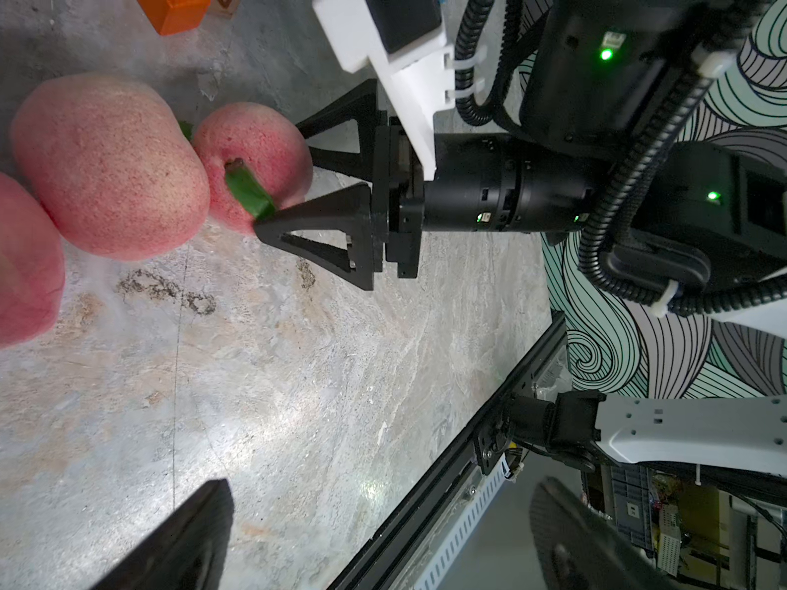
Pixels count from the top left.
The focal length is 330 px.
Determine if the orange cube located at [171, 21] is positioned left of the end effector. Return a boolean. True
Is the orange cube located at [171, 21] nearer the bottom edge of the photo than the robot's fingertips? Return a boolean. False
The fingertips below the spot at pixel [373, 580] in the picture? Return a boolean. False
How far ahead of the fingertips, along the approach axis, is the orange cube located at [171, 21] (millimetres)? 199
